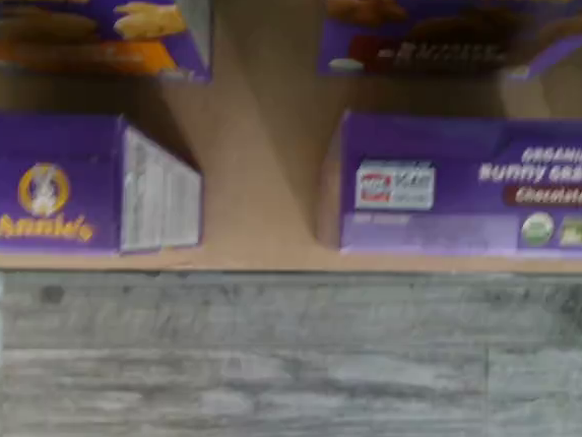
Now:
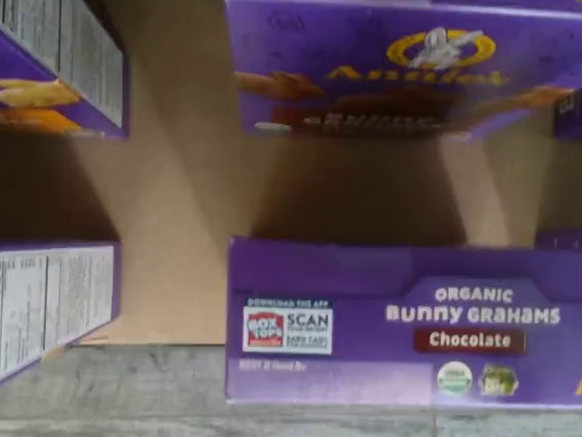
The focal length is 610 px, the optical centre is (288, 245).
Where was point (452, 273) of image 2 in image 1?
[538, 137]
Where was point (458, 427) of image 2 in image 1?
[510, 361]
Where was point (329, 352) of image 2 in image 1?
[430, 206]
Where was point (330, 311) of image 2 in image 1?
[432, 171]
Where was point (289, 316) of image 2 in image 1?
[397, 176]
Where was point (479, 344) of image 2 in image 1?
[560, 198]
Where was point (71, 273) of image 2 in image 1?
[177, 185]
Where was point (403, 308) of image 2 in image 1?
[495, 167]
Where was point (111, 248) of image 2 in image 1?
[198, 178]
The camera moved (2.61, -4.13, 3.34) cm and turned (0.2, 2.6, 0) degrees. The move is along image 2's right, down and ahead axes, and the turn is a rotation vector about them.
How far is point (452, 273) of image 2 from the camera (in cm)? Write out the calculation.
Same point in image 1: (538, 137)
Lens distortion: small
Corrected for the turn = (538, 137) rotated by (-0.2, -2.6, 0) degrees = (506, 141)
Shift in y = 141 - 273 = -132 px
Pixels from centre = 141 - 245 = -104 px
Depth = (focal length * move down - pixels from centre * move ahead) / shift = (610 * (-4.13) - (-104) * 3.34) / (-132) = (-2519.3 - (-347.36)) / (-132) = -2171.94 / (-132) = 16.5 cm
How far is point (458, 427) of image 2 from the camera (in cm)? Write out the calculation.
Same point in image 1: (510, 361)
Lens distortion: small
Corrected for the turn = (510, 361) rotated by (-0.2, -2.6, 0) degrees = (479, 361)
Shift in y = 361 - 427 = -66 px
Pixels from centre = 361 - 245 = 116 px
Depth = (focal length * move down - pixels from centre * move ahead) / shift = (610 * (-4.13) - 116 * 3.34) / (-66) = (-2519.3 - 387.44) / (-66) = -2906.74 / (-66) = 44.0 cm
